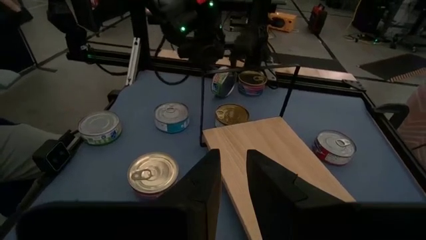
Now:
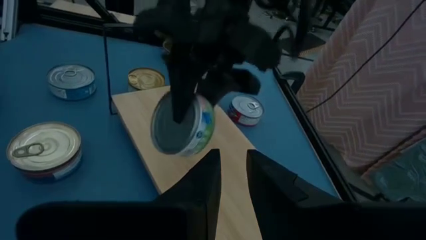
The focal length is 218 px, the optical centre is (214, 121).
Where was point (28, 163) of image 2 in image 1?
[141, 186]
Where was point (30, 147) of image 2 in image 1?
[142, 172]
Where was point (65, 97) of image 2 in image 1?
[166, 130]
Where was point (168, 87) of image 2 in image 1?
[251, 122]
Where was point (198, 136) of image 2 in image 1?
hidden
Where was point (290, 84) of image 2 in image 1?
[388, 117]
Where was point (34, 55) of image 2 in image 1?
[146, 95]
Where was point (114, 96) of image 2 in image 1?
[204, 130]
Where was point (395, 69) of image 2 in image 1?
out of view
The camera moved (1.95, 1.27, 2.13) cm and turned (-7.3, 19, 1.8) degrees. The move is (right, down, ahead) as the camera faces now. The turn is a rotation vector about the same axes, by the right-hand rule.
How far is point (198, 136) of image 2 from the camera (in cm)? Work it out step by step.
Match in image 1: hidden, so can't triangulate
Depth by eye ≈ 24.3 cm
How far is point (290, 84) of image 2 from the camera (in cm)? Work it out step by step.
Match in image 1: (388, 117)
Lens distortion: small
With the camera's turn undone = (388, 117) rotated by (7.3, -19, -1.8) degrees = (292, 88)
Shift in y = 88 - 84 = 4 px, too small to triangulate
Depth by eye ≈ 70.9 cm
